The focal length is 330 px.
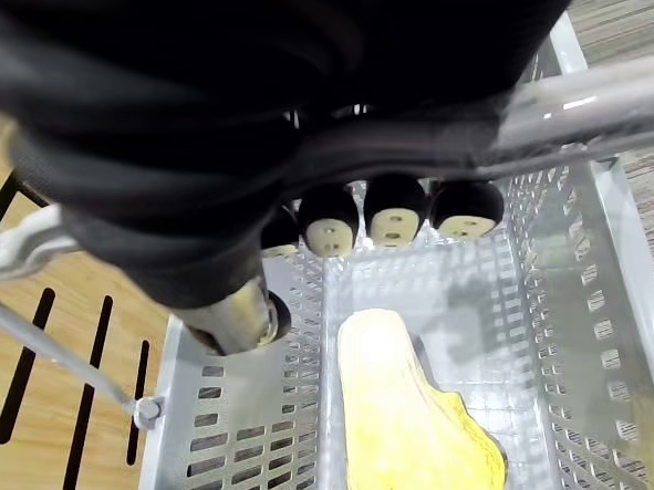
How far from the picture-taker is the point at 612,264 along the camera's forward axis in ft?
0.438

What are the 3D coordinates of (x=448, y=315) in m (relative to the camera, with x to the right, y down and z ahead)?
(0.124, 0.072, 0.337)

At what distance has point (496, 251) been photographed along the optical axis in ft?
1.122

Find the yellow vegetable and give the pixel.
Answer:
[406, 424]

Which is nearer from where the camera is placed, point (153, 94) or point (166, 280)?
point (153, 94)

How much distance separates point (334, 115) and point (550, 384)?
28.7 cm

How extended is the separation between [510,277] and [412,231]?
0.282 meters

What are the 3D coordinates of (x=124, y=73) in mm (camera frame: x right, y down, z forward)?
(-25, -22, 43)

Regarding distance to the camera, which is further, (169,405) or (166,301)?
(169,405)

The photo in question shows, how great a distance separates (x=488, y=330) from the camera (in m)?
0.318

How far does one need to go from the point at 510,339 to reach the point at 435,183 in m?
0.282

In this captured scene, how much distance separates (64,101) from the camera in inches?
1.68

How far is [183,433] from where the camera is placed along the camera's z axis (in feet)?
0.606

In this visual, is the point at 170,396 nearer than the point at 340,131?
No

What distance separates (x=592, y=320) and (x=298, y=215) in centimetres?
15.4

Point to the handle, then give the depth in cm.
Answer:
(605, 101), 7.0 cm

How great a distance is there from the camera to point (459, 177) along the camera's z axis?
0.083 metres

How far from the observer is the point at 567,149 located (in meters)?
0.076

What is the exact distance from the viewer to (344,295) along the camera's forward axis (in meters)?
0.378
